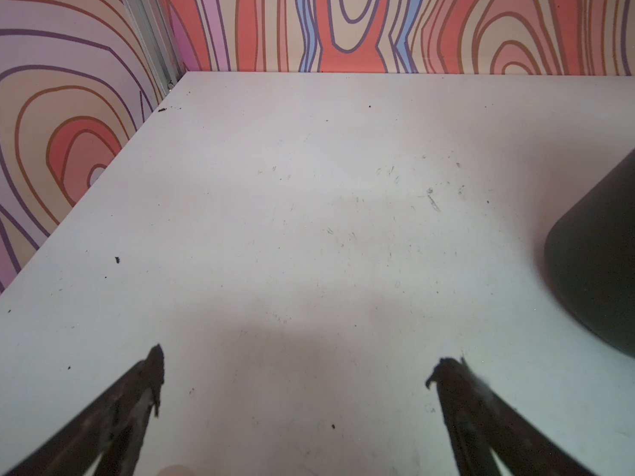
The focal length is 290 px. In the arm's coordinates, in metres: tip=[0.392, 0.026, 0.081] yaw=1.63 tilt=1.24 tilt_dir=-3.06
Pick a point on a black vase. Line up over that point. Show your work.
Black vase: pixel (625, 245)
Going straight down, the gripper lands at: (301, 422)
Gap right in the picture ≈ 0.149 m
Gap up in the picture ≈ 0.051 m
Picture right, in the arm's axes = (cos(yaw), sin(yaw)) = (cos(1.63), sin(1.63)) = (-0.059, 0.998)
Picture up, in the arm's axes = (-sin(yaw), cos(yaw)) = (-0.998, -0.059)
Move = gap right × picture right + gap up × picture up = 0.149 × (-0.059, 0.998) + 0.051 × (-0.998, -0.059) = (-0.060, 0.146) m
Target = tip + move = (0.392, 0.026) + (-0.060, 0.146) = (0.332, 0.172) m
Length of the move = √((-0.060)² + 0.146²) = 0.158 m
Already lined up (within 0.02 m)? 0.158 ≥ 0.02, so no
